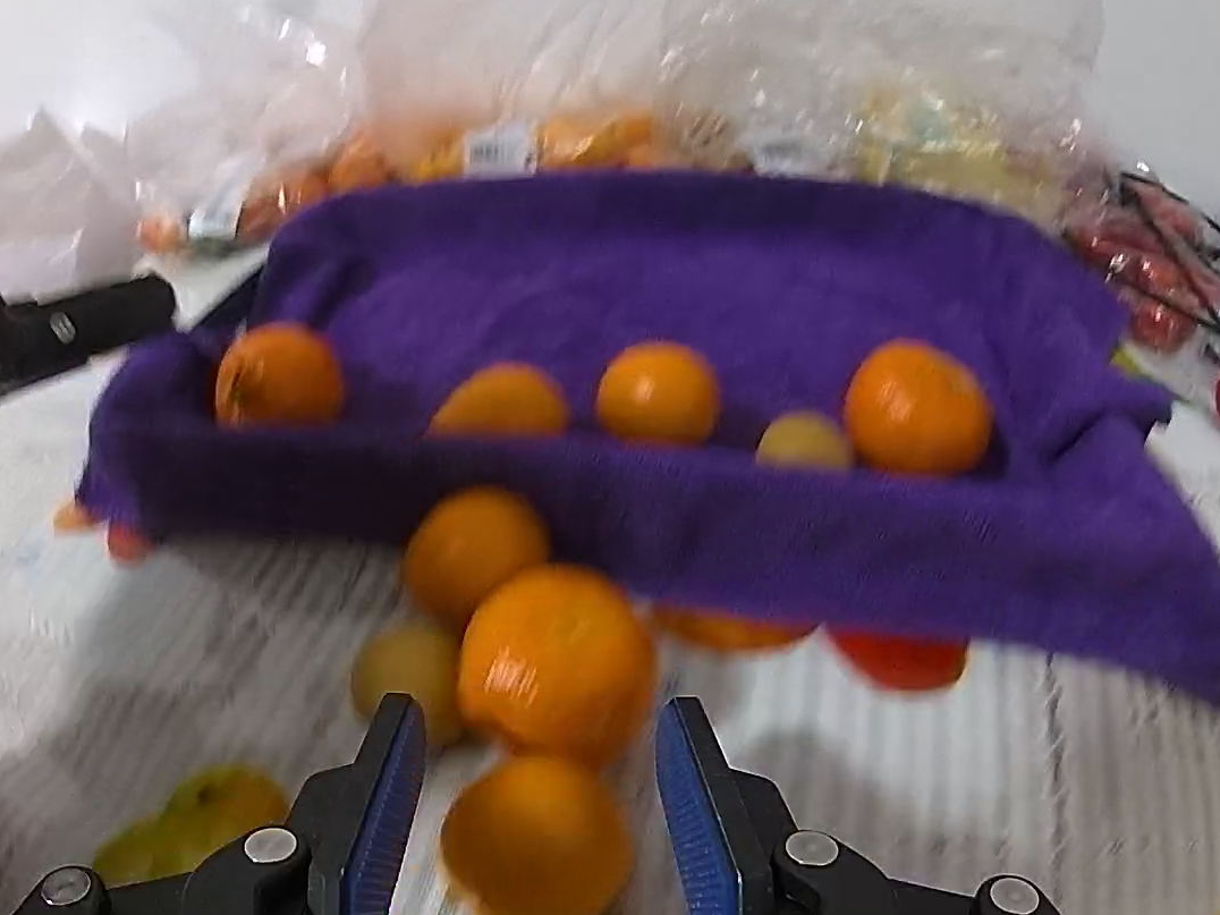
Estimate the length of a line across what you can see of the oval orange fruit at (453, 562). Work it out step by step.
True size: about 3.4 cm
Edges: (410, 597), (527, 504)
Size in the image = sqrt((527 - 410)^2 + (597 - 504)^2) = 149 px
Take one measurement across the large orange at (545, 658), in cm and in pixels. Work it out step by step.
True size: about 3.8 cm
Edges: (463, 643), (655, 679)
Size in the image = sqrt((655 - 463)^2 + (679 - 643)^2) = 195 px
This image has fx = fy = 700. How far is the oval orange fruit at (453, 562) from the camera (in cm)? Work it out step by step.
Depth = focal length * true size / size in the image = 700 * 3.4 / 149 = 16.0 cm
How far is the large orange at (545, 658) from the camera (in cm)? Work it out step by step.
Depth = focal length * true size / size in the image = 700 * 3.8 / 195 = 13.6 cm
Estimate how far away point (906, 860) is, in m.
0.116
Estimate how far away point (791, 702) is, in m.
0.147
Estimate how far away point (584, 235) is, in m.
0.305
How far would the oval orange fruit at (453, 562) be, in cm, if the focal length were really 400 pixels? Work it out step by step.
Depth = focal length * true size / size in the image = 400 * 3.4 / 149 = 9.1 cm
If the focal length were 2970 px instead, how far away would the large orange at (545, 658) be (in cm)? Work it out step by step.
Depth = focal length * true size / size in the image = 2970 * 3.8 / 195 = 57.9 cm
